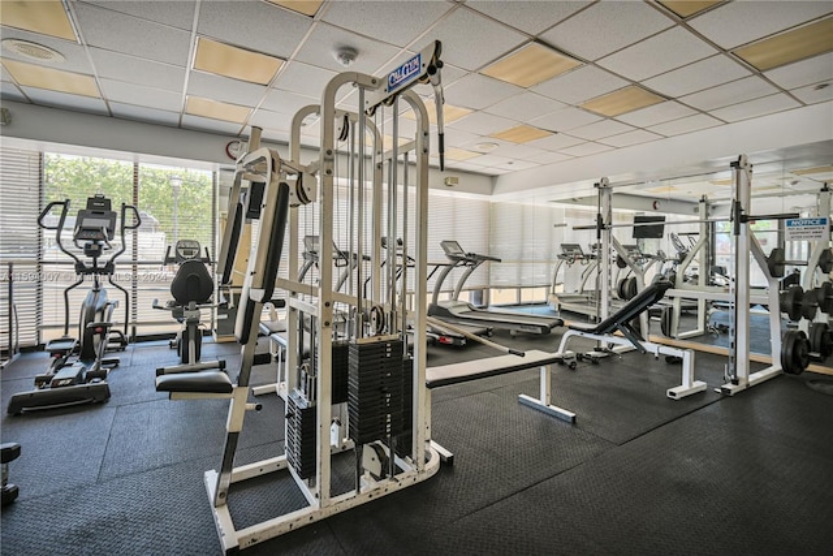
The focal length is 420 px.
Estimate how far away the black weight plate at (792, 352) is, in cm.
361.4
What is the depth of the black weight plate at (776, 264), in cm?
416.8
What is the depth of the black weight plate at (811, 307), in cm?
395.1
